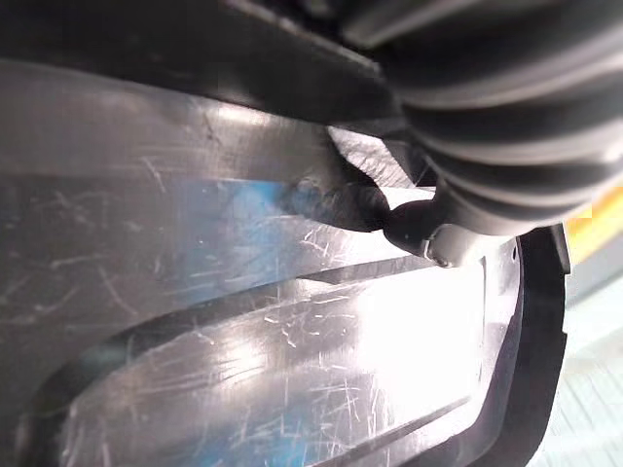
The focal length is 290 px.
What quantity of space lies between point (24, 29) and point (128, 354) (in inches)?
2.61

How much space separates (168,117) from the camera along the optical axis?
68 mm

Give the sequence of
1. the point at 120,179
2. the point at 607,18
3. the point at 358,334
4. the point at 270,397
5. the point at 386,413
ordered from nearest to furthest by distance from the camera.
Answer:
the point at 607,18 < the point at 120,179 < the point at 270,397 < the point at 358,334 < the point at 386,413

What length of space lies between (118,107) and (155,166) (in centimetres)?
1.3

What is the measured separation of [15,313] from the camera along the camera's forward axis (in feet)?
0.189

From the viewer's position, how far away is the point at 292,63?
6.2cm

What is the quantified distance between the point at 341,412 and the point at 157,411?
0.229ft

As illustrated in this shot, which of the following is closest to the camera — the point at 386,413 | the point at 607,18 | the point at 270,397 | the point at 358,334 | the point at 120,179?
the point at 607,18

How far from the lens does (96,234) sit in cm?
6.5

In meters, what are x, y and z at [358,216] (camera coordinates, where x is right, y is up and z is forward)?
(0.014, 0.010, 0.104)

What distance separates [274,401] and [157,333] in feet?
0.145

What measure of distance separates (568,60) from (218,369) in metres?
0.097

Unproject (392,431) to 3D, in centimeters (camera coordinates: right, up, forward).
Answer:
(3.4, -8.9, 13.9)

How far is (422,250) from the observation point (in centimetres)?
9.4

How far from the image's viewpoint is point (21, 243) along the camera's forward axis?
5.7 cm

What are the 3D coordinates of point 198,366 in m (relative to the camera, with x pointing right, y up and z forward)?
(-0.033, -0.034, 0.080)

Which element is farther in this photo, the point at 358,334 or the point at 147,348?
the point at 358,334

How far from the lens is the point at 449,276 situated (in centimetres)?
14.7

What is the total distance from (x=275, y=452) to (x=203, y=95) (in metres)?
0.119

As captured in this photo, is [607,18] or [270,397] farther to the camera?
[270,397]

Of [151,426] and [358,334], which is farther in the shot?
[358,334]

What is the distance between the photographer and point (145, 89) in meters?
0.064

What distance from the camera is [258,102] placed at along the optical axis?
80 millimetres
